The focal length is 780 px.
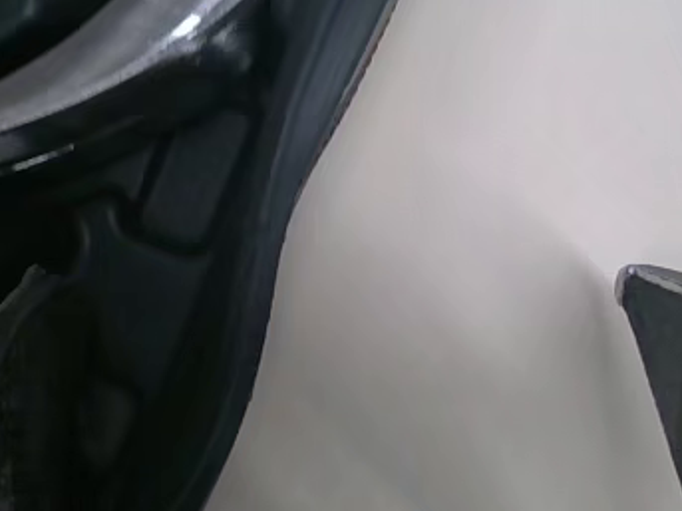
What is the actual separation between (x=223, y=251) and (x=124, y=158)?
0.017 m

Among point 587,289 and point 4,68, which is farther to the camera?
point 587,289

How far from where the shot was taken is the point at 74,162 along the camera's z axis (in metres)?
0.093

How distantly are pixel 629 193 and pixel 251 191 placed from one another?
5.5 centimetres

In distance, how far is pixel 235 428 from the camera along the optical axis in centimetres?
10.1

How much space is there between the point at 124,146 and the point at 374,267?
3.9 cm

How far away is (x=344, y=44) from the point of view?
96mm

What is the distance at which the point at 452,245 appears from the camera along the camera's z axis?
113mm

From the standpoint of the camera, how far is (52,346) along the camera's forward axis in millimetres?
83

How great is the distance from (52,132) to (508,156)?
0.209ft

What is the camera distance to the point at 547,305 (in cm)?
11.2

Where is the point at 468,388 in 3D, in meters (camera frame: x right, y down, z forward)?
(0.017, 0.018, 0.110)

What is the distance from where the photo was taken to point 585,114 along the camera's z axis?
0.382 ft

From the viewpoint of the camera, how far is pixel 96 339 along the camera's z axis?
0.314ft

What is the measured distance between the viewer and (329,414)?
0.110 meters

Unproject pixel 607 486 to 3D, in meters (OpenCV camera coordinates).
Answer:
(0.035, 0.030, 0.107)

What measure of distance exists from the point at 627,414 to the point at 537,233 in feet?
0.088

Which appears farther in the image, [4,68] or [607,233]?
[607,233]

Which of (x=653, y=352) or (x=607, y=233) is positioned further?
(x=607, y=233)

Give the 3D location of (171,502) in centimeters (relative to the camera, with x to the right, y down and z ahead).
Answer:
(-2.0, 2.9, 9.2)
